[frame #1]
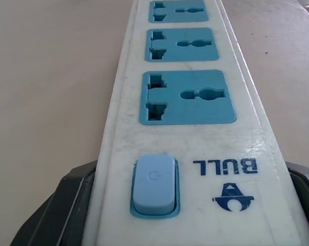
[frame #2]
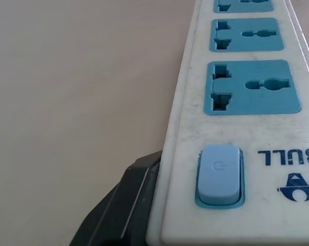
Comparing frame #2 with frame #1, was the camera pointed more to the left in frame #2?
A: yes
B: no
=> A
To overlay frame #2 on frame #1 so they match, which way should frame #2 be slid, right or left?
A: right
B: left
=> B
